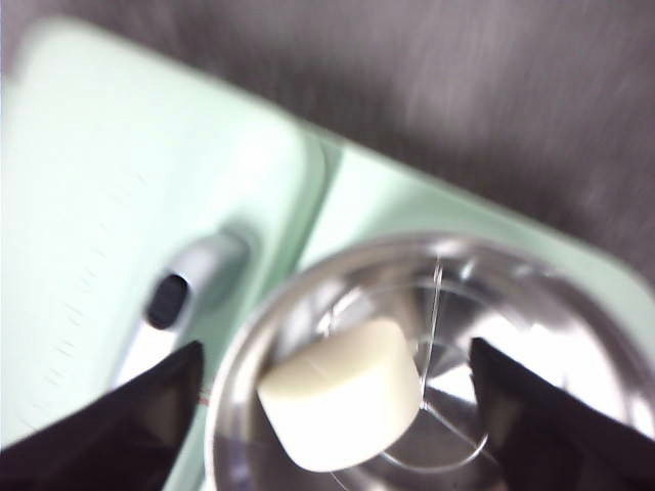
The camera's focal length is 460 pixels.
What distance is the smooth cream bun from the robot's fingertips (inches)?
1.7 in.

